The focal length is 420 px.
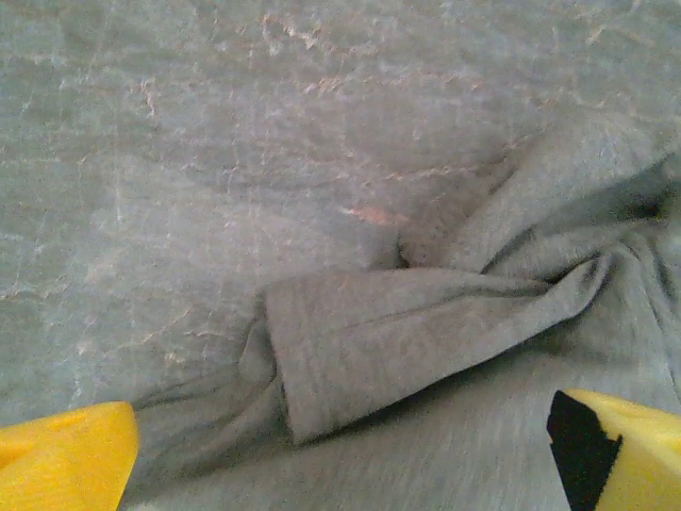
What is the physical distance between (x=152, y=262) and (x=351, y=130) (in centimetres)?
15.1

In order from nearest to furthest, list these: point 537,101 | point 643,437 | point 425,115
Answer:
point 643,437, point 425,115, point 537,101

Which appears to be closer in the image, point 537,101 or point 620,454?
point 620,454

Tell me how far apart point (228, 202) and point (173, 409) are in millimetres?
122

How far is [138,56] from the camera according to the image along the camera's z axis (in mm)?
246

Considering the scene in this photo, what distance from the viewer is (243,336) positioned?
0.248 m

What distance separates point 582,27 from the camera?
0.347 m

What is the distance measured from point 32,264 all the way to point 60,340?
0.141 feet

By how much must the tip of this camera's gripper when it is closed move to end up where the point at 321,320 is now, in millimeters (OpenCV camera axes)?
(-8, -1, 127)

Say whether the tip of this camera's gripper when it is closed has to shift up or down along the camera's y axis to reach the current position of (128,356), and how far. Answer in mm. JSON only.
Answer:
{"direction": "down", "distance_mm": 20}

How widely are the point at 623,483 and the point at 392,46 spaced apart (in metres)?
0.292

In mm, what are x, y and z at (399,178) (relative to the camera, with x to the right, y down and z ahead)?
(44, -53, 286)

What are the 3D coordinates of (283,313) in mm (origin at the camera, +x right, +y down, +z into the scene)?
(-28, 31, 229)

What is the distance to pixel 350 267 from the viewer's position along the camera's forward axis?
271 millimetres

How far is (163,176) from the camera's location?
244 mm

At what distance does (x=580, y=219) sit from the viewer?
245mm

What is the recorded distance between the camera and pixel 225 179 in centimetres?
25.4

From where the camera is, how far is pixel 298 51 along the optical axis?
0.901 ft

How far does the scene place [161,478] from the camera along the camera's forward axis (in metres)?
0.208

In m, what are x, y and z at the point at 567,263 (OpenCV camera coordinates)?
(0.132, 0.004, 0.236)

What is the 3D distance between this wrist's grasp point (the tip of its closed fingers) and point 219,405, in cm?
16.2

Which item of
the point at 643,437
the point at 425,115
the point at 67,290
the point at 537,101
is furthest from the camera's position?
the point at 537,101

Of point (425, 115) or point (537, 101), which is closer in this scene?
point (425, 115)

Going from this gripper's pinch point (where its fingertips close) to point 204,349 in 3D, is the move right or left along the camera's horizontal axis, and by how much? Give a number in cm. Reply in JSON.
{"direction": "left", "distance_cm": 7.7}

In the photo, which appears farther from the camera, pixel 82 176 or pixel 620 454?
pixel 82 176

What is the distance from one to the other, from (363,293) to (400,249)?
0.065 meters

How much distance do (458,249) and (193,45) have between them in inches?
7.97
